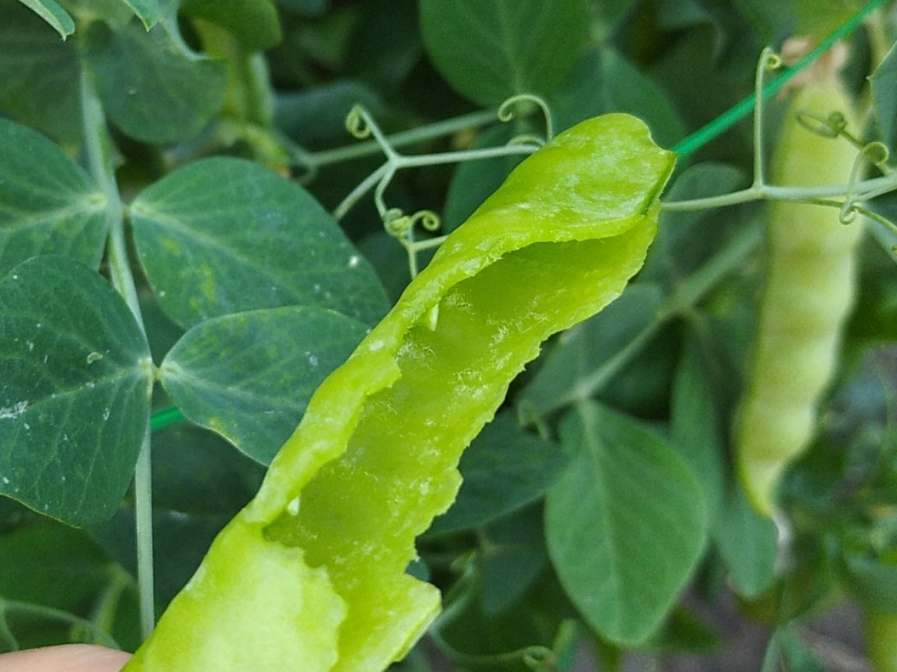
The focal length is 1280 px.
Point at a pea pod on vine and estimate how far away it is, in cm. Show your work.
Position in the image: (799, 290)
Edge pixels: (765, 511), (833, 73)
Size in the image = √((833 - 765)² + (511 - 73)²) = 443 px
True size ≈ 7.6 cm
Distance = focal length × true size / size in the image = 1280 × 7.6 / 443 = 22.0 cm
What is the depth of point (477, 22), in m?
0.22
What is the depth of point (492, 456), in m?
0.20
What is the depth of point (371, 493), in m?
0.15
